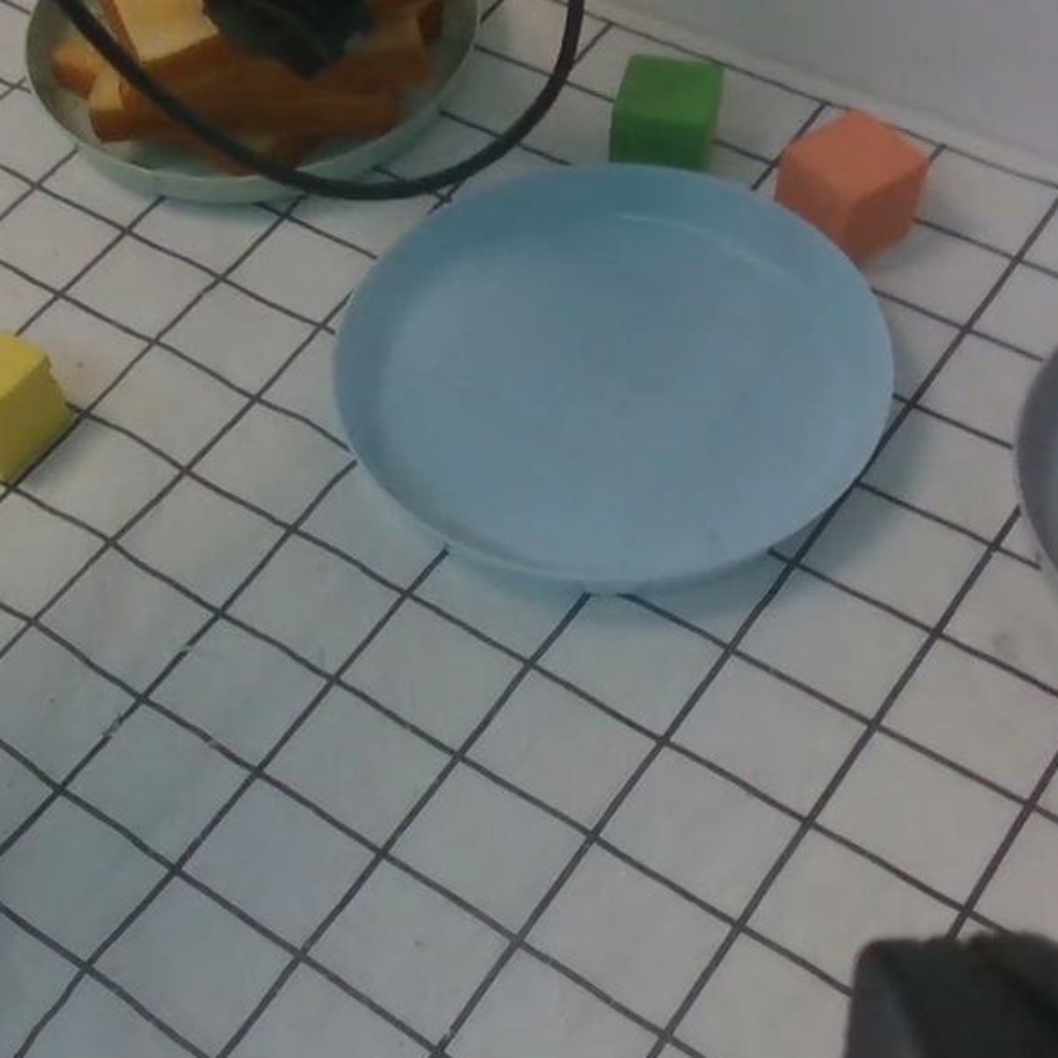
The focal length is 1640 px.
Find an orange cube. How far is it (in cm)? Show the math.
Position in the image: (856, 167)
Opposite edges: (800, 139), (911, 223)
Size in pixels = sqrt((911 - 800)**2 + (223 - 139)**2) = 139 px
Actual size ~ 5.0 cm
Distance = focal length * actual size / size in pixels = 1640 * 5.0 / 139 = 59.0 cm
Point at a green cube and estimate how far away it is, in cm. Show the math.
Position in the image: (671, 89)
Opposite edges: (658, 163), (673, 59)
Size in pixels = sqrt((673 - 658)**2 + (163 - 59)**2) = 105 px
Actual size ~ 3.8 cm
Distance = focal length * actual size / size in pixels = 1640 * 3.8 / 105 = 59.4 cm
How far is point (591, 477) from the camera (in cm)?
55.8
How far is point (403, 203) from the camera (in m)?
0.643
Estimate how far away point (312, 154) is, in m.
0.639
